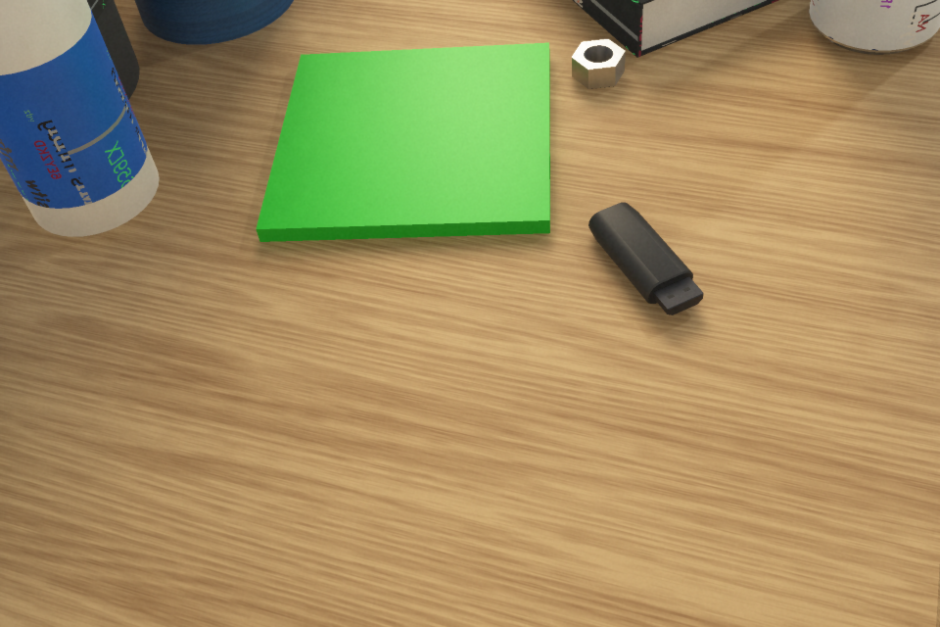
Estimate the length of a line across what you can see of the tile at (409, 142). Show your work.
Physical size ≈ 10.8 cm
Opposite edges: (278, 146), (550, 138)
Apparent size = √((550 − 278)² + (146 − 138)²) = 272 px
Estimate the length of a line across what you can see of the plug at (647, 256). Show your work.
Physical size ≈ 1.8 cm
Opposite edges: (625, 276), (665, 242)
Apparent size = √((665 − 625)² + (276 − 242)²) = 52 px
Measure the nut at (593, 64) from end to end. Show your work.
Physical size ≈ 2.1 cm
Opposite edges: (572, 64), (624, 64)
Apparent size = 624 − 572 = 52 px
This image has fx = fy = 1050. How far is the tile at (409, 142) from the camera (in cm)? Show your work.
Distance from the camera = focal length × physical size / apparent size = 1050 × 10.8 / 272 = 41.7 cm
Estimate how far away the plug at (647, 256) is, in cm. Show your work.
Distance from the camera = focal length × physical size / apparent size = 1050 × 1.8 / 52 = 36.3 cm
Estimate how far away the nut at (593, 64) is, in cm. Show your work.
Distance from the camera = focal length × physical size / apparent size = 1050 × 2.1 / 52 = 42.4 cm
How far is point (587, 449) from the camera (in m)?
0.319
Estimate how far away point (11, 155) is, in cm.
37.5
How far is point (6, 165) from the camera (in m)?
0.384
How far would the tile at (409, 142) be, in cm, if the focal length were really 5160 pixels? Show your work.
Distance from the camera = focal length × physical size / apparent size = 5160 × 10.8 / 272 = 204.9 cm
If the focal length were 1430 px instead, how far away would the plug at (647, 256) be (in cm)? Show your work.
Distance from the camera = focal length × physical size / apparent size = 1430 × 1.8 / 52 = 49.5 cm
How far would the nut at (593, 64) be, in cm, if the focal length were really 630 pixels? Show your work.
Distance from the camera = focal length × physical size / apparent size = 630 × 2.1 / 52 = 25.4 cm
